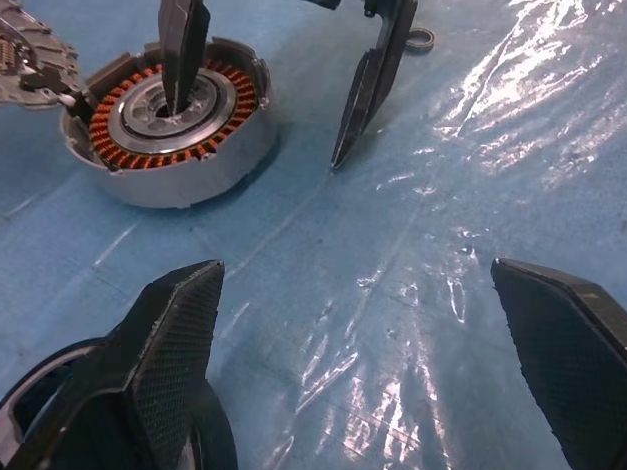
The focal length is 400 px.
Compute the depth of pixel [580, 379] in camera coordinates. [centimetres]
7.0
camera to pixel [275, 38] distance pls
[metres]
0.249
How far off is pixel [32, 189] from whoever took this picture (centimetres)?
19.9
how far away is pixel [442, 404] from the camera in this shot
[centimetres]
12.7
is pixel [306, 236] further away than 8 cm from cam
Yes
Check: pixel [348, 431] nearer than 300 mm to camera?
Yes
